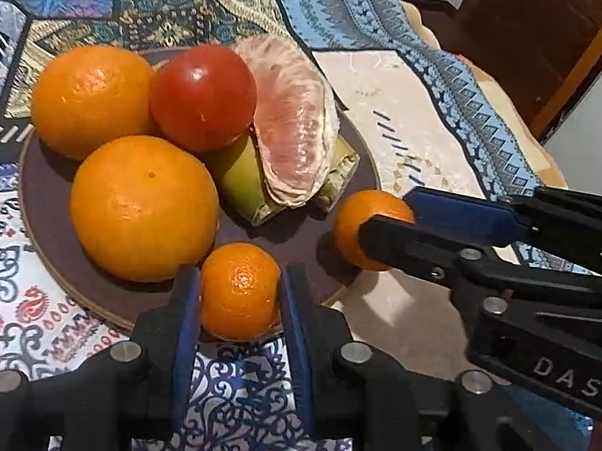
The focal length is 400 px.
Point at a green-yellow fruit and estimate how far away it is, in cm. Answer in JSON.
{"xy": [239, 175], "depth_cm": 18.9}
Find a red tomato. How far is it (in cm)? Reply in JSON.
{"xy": [202, 97], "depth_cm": 15.9}
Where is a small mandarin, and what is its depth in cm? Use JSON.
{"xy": [241, 291], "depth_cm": 12.3}
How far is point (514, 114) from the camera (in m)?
0.348
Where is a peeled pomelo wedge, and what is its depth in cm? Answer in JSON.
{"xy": [298, 126], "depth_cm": 18.2}
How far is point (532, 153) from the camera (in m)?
0.318
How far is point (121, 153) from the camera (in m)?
0.155
